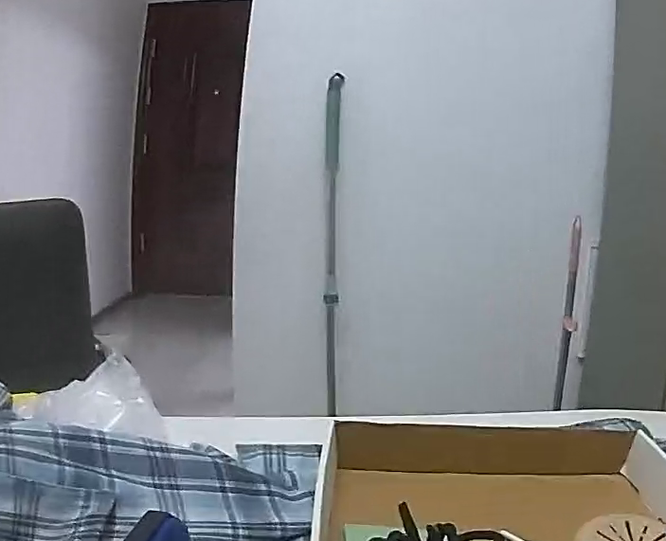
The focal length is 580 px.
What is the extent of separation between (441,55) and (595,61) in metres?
0.417

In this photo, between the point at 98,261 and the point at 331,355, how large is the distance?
2549mm

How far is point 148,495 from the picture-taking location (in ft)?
1.047

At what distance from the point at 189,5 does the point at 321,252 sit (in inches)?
126.54

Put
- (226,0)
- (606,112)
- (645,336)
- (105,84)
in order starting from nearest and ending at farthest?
(645,336) < (606,112) < (105,84) < (226,0)

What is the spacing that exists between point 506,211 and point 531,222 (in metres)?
0.075

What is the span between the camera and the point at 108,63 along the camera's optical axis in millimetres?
3392

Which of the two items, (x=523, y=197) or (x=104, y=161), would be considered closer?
(x=523, y=197)

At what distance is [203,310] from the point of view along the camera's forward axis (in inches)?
153.32

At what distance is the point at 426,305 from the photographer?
148.8 centimetres

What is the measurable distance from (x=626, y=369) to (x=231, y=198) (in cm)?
321.6

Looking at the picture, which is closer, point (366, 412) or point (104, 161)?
point (366, 412)

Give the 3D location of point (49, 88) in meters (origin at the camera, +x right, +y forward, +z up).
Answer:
(-1.492, 2.679, 0.969)

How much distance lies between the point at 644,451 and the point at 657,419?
196 mm

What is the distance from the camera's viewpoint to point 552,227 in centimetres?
145.4

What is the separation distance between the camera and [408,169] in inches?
56.71

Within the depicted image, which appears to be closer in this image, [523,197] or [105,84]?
[523,197]

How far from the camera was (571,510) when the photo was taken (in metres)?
0.353

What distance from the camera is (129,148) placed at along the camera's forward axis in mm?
3961

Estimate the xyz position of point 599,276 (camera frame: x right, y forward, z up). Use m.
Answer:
(0.698, 1.426, -0.003)

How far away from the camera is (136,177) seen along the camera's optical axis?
159.68 inches

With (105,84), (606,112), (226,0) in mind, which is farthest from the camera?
(226,0)

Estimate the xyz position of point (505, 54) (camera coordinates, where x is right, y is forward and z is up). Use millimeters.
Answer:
(422, 1389, 570)
